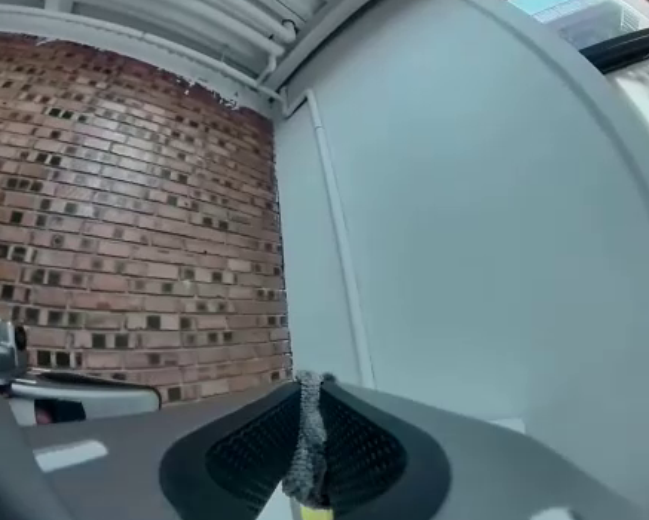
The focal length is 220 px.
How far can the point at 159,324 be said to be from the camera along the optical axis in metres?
0.600

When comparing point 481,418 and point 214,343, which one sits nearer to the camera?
point 481,418

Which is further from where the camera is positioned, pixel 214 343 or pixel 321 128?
pixel 321 128

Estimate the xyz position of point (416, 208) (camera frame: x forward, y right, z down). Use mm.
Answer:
(636, 273, -154)

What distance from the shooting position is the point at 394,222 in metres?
0.683

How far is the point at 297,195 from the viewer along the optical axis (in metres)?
1.057

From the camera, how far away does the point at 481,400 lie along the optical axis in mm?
425

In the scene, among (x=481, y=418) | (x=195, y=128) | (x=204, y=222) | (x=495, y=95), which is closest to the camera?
(x=481, y=418)

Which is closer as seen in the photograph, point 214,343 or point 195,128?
point 214,343

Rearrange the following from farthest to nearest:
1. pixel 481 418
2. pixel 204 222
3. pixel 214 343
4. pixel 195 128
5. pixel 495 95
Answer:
1. pixel 195 128
2. pixel 204 222
3. pixel 214 343
4. pixel 495 95
5. pixel 481 418

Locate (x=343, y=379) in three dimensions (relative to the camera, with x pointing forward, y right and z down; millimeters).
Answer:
(713, 70, 415)

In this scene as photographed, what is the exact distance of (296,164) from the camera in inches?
43.41

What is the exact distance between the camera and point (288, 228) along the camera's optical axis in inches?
42.13

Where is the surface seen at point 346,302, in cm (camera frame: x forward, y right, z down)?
(76.4, 7.8, 14.7)

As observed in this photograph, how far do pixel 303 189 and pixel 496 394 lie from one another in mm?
1035

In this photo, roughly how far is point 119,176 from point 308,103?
972 mm

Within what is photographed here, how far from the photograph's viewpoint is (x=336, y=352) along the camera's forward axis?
0.758 meters

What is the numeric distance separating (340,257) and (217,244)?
49.4 cm

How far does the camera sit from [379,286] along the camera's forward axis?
69.2 centimetres

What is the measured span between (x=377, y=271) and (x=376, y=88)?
2.454 ft

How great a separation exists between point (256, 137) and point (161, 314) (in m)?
1.078

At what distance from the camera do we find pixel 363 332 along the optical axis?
691mm

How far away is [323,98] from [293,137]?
0.861ft
